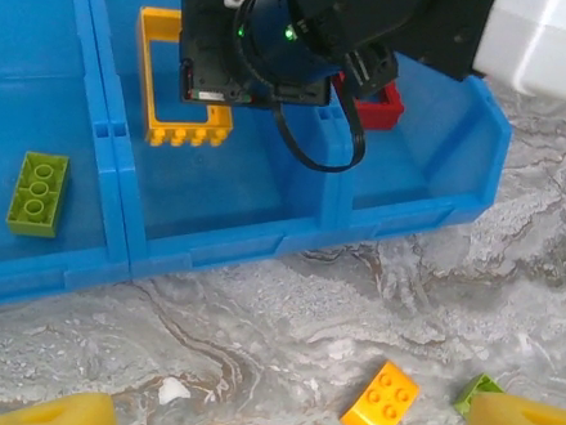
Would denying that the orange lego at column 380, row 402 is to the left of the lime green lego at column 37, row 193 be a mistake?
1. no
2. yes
1. no
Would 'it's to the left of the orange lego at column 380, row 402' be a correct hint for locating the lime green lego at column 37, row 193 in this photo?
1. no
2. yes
2. yes
